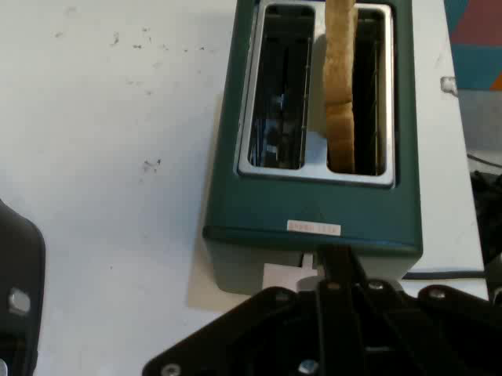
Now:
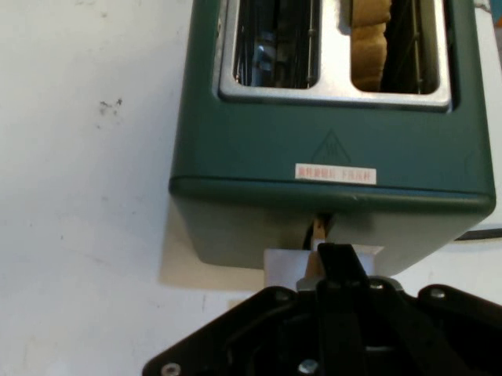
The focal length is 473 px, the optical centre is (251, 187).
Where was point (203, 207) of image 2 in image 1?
[225, 247]
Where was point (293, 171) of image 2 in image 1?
[286, 225]
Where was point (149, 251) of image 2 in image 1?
[178, 281]
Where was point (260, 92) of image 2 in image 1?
[265, 171]
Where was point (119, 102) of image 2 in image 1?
[159, 162]
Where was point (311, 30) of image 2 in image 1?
[303, 127]
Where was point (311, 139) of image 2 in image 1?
[298, 203]
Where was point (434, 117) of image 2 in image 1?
[382, 191]
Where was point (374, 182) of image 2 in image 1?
[339, 234]
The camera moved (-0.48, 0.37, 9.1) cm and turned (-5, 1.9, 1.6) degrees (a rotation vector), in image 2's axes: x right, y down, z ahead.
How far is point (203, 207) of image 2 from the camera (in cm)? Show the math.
In image 1: (225, 247)
Lens distortion: small
Corrected for the turn = (225, 247) rotated by (5, -1.9, -1.6) degrees = (211, 206)
Parallax in x = 211 - 203 = 8 px, too small to triangulate
Depth ≈ 19.0 cm
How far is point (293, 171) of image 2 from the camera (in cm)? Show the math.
In image 1: (286, 225)
Lens distortion: small
Corrected for the turn = (286, 225) rotated by (5, -1.9, -1.6) degrees = (271, 183)
Parallax in x = 271 - 293 = -22 px
Pixels from centre = 271 - 251 = 20 px
Depth = (focal length * move right - pixels from centre * move ahead) / parallax = (473 * (-0.48) - 20 * 9.1) / (-22) = (-227.04 - 182) / (-22) = -409.04 / (-22) = 18.6 cm
